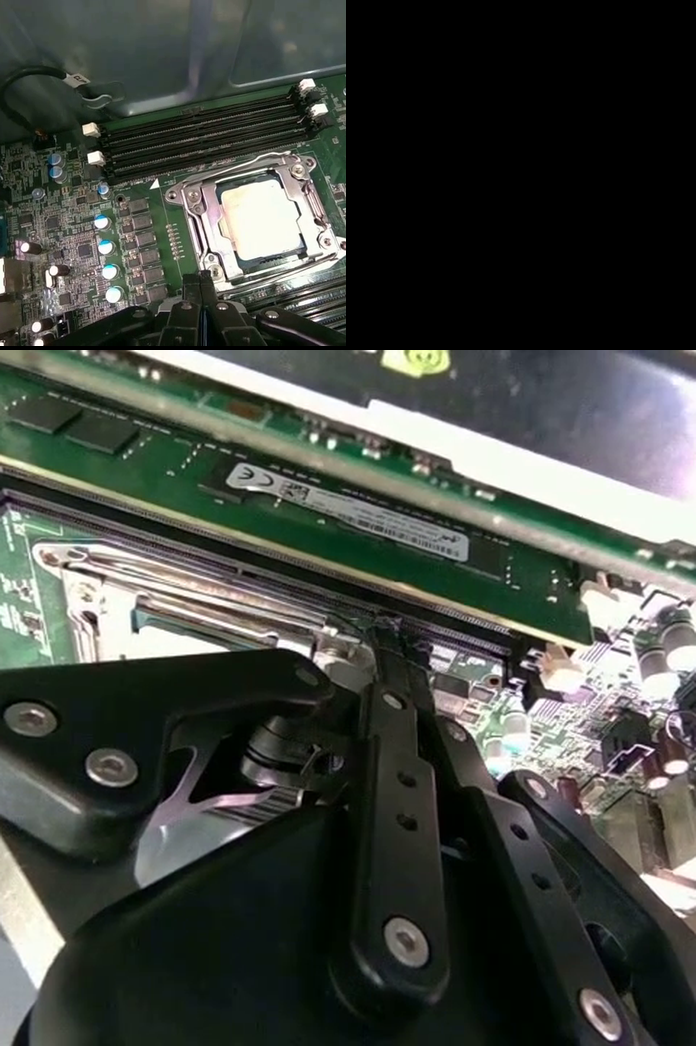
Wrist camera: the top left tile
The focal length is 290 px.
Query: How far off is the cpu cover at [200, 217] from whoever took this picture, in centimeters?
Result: 17.2 cm from the camera.
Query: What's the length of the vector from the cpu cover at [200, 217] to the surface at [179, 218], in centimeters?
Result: Roughly 1.3 cm.
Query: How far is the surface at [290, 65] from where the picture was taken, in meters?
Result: That's 0.194 m.
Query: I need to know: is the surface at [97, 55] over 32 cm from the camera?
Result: No.
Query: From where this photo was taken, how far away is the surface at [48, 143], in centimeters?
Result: Maybe 19.4 cm.
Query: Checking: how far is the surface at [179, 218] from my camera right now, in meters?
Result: Approximately 0.176 m.
